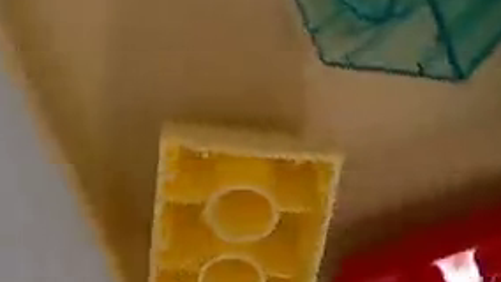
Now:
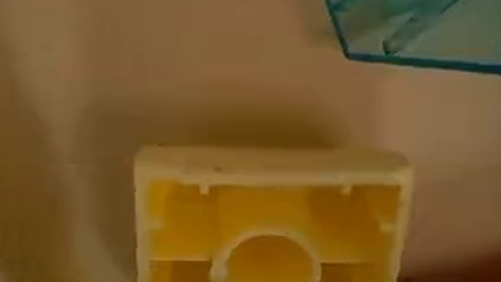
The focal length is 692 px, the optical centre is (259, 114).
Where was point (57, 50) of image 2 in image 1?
[120, 66]
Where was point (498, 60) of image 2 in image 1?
[415, 68]
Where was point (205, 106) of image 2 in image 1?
[227, 100]
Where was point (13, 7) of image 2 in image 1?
[89, 38]
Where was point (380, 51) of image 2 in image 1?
[343, 60]
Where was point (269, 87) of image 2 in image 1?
[271, 85]
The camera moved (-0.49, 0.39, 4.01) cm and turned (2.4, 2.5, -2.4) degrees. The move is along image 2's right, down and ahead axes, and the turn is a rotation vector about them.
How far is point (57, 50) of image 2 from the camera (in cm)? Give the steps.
Match in image 1: (120, 66)
Lens distortion: small
With the camera's turn undone = (120, 66) rotated by (-2.4, -2.5, 2.4) degrees = (90, 88)
Disparity in y = 88 − 50 = 38 px
Pixels from centre = 88 − 114 = -26 px
Depth = (focal length × move down − pixels from centre × move ahead) ÷ disparity = (692 × 0.39 − (-26) × 4.01) ÷ 38 = (269.88 − (-104.26)) ÷ 38 = 374.14 ÷ 38 = 9.8 cm
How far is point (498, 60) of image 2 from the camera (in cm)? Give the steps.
Match in image 1: (415, 68)
Lens distortion: small
With the camera's turn undone = (415, 68) rotated by (-2.4, -2.5, 2.4) degrees = (384, 103)
Disparity in x = 384 − 498 = -114 px
Pixels from centre = 384 − 259 = 125 px
Depth = (focal length × move right − pixels from centre × move ahead) ÷ disparity = (692 × (-0.49) − 125 × 4.01) ÷ (-114) = (-339.08 − 501.25) ÷ (-114) = -840.33 ÷ (-114) = 7.4 cm
